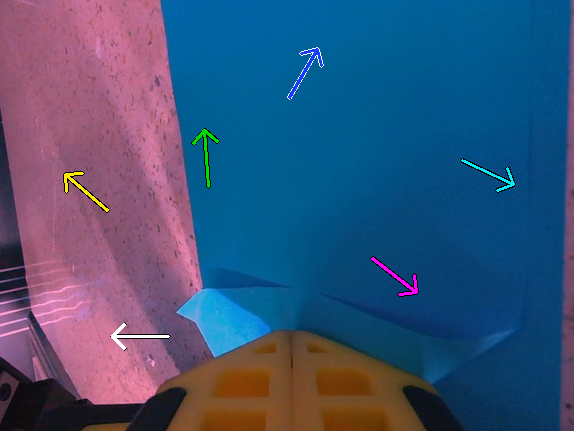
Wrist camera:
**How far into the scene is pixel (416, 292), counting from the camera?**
68 mm.

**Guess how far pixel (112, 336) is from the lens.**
232 mm.

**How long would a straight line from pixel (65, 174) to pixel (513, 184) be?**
296 mm.

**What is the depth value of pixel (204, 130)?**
113 mm.

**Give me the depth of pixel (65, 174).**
266 mm.

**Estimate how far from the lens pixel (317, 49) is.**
75 mm.

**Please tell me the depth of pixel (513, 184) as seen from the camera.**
53 mm.

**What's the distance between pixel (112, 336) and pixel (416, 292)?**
226 mm.

